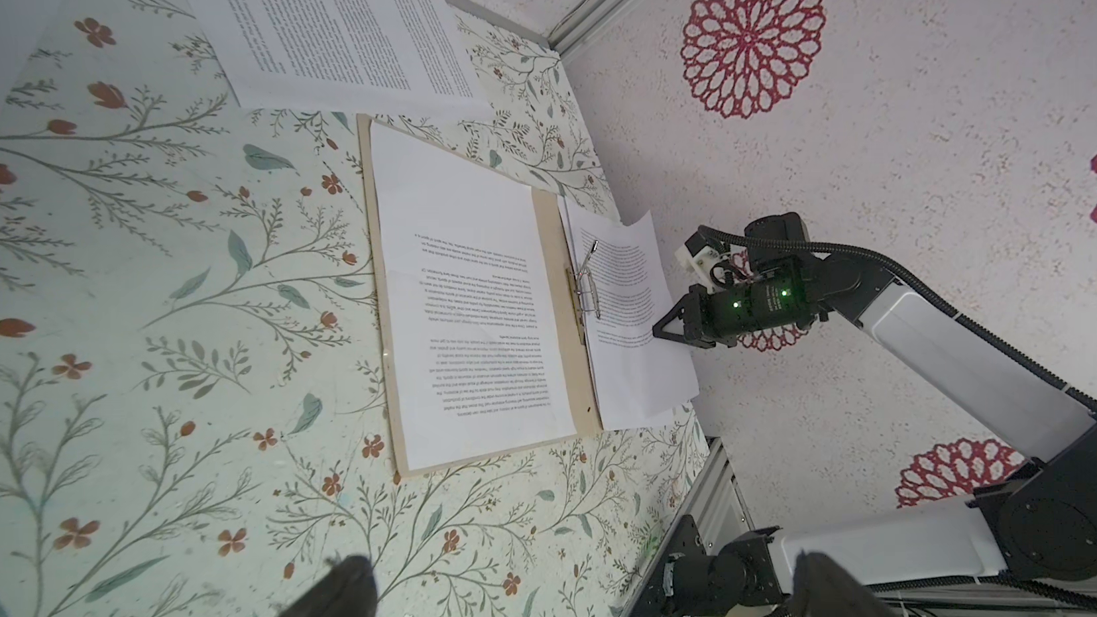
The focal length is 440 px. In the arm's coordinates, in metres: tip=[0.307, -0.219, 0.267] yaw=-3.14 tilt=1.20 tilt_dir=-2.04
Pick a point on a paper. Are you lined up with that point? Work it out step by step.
Paper: at (481, 390)
Where the gripper would land, going straight down: (217, 592)
Error right in the image ≈ 0.154 m
Error up in the image ≈ 0.158 m
Image right, in the arm's axes = (cos(yaw), sin(yaw)) = (cos(-3.14), sin(-3.14)) = (-1.000, -0.002)
Image up, in the arm's axes = (-sin(yaw), cos(yaw)) = (0.002, -1.000)
Move = error right × image right + error up × image up = 0.154 × (-1.000, -0.002) + 0.158 × (0.002, -1.000) = (-0.154, -0.158) m
Target = tip + move = (0.307, -0.219) + (-0.154, -0.158) = (0.153, -0.377) m
Length of the move = √((-0.154)² + (-0.158)²) = 0.221 m
Lined up (within 0.02 m)? 0.221 ≥ 0.02, so no
